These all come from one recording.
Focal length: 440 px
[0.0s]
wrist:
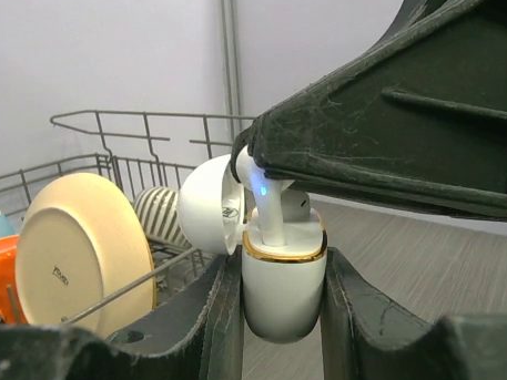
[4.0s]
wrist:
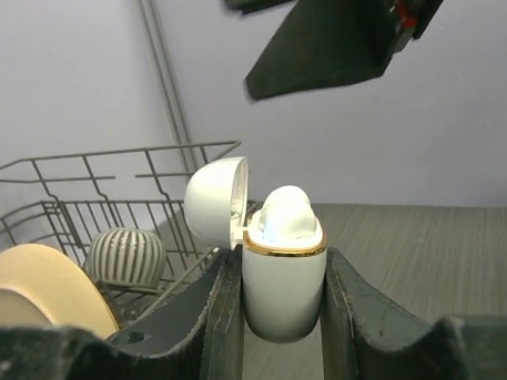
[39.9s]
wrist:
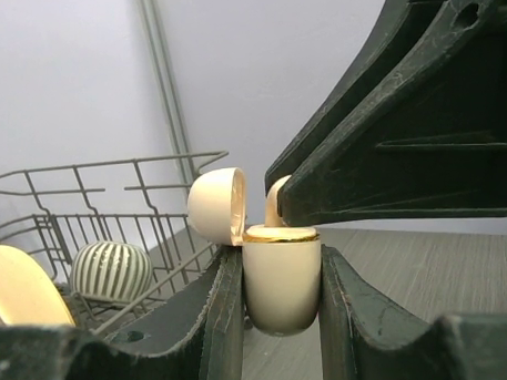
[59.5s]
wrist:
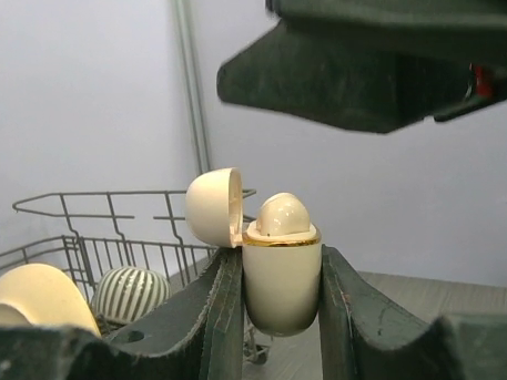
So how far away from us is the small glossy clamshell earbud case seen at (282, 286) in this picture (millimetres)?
around 115 millimetres

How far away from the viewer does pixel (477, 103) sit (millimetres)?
around 153 millimetres

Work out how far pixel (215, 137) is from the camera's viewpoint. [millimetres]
around 1015 millimetres

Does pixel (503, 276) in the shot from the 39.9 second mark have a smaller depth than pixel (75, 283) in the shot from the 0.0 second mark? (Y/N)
N

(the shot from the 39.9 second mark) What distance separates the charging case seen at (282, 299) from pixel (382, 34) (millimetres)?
around 105 millimetres

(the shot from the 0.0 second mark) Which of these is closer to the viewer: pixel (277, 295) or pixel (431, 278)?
pixel (277, 295)

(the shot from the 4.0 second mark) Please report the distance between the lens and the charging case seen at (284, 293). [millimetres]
around 108 millimetres

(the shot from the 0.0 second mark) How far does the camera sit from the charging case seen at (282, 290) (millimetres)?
around 109 millimetres

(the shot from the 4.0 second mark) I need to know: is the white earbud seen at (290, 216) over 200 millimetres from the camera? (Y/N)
N

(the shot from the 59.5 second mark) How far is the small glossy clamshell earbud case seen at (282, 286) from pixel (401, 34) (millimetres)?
around 70 millimetres

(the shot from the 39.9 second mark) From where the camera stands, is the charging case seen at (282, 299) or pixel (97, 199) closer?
the charging case seen at (282, 299)

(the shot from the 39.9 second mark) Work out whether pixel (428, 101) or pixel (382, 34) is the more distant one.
pixel (382, 34)

